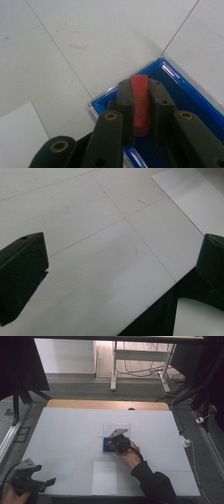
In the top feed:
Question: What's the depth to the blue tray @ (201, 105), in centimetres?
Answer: 12.3 centimetres from the camera.

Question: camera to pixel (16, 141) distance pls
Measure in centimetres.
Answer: Close to 13.3 centimetres.

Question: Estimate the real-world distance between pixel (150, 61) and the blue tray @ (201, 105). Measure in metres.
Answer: Close to 0.070 metres.

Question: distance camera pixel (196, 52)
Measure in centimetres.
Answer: Close to 17.0 centimetres.

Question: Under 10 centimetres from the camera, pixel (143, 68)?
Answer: no

